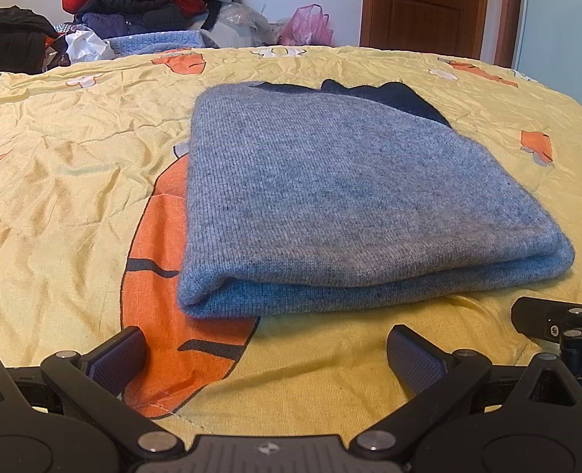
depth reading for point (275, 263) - 14.0 cm
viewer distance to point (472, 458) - 5.1 cm
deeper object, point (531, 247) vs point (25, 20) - Point (25, 20)
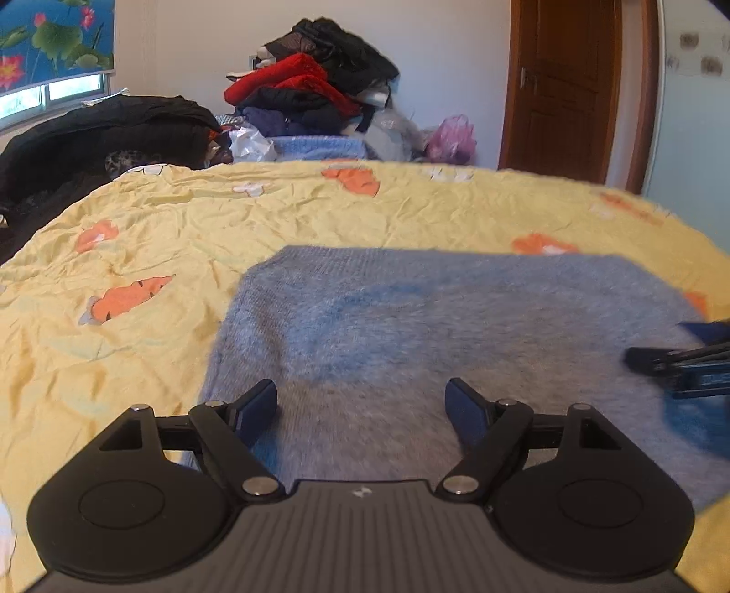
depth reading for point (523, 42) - 157.1 cm
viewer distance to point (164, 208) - 39.9 cm
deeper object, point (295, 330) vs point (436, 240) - Point (436, 240)
